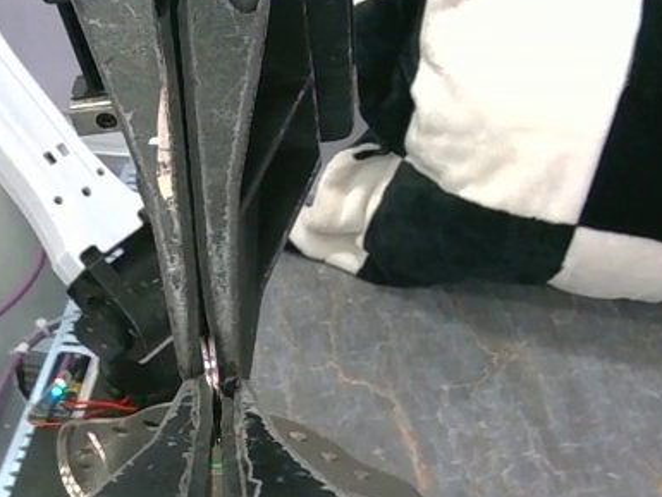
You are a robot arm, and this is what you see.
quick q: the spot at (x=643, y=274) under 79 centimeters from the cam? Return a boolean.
true
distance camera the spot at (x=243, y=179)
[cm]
16.4 centimeters
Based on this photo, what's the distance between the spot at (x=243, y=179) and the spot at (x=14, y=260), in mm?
532 millimeters
